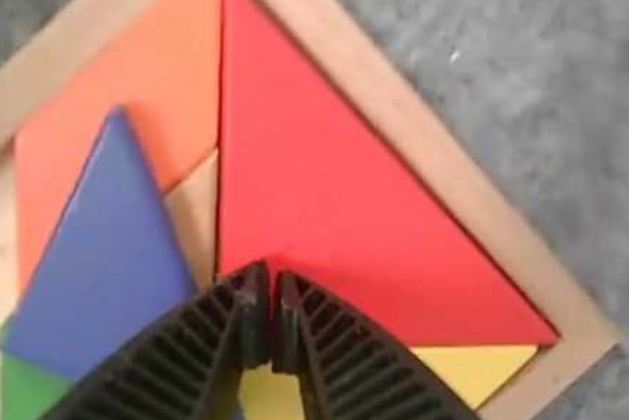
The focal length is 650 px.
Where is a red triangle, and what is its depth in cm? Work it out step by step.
Position in the image: (317, 198)
Edges: (273, 269), (395, 157)
Apparent size = sqrt((395 - 273)^2 + (269 - 157)^2) = 166 px
Actual size: about 3.2 cm
Distance = focal length * actual size / apparent size = 650 * 3.2 / 166 = 12.5 cm
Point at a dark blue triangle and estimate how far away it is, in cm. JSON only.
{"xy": [111, 273], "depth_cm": 11.5}
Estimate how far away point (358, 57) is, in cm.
12.2
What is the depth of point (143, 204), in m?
0.115
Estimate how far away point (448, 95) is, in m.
0.134
